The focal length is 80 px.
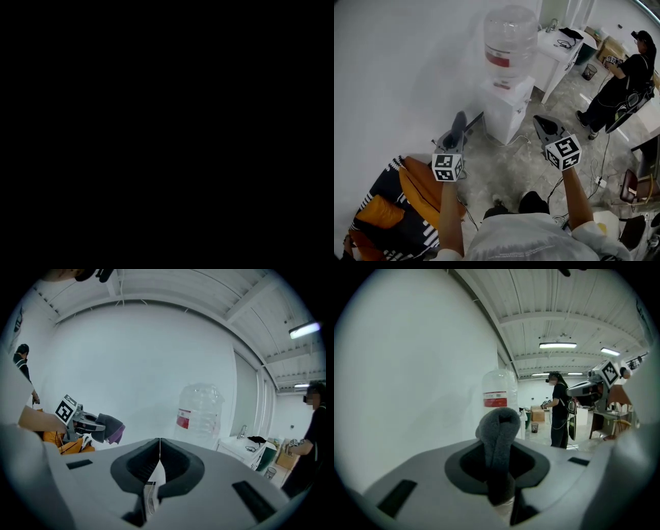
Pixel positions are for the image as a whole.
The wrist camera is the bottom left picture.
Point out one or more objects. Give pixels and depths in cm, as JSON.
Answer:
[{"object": "cloth", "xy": [110, 427], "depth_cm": 25.2}, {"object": "bottle", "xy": [199, 414], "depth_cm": 36.9}]

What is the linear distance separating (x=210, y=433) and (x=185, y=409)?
190 millimetres

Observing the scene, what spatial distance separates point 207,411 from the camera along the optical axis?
36.3 centimetres

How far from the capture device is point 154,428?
723 mm

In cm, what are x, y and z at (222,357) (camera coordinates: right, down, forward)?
(84.5, -59.6, 84.9)

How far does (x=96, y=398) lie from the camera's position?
64.3 cm

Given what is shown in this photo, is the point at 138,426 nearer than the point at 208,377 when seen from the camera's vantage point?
Yes

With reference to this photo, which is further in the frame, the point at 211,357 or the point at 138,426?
the point at 211,357

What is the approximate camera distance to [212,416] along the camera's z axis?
35.9 cm

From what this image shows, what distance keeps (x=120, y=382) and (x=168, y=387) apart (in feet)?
1.551

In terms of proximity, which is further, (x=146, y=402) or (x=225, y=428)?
(x=225, y=428)

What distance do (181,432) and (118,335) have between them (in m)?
1.139

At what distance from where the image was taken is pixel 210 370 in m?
0.815

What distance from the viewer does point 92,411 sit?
0.634m

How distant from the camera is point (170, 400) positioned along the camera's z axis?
2.442 feet

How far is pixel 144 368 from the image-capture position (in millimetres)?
710

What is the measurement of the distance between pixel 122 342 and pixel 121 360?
0.224 m

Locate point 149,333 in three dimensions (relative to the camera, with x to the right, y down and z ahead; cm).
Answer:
(-15.5, -75.3, 71.3)
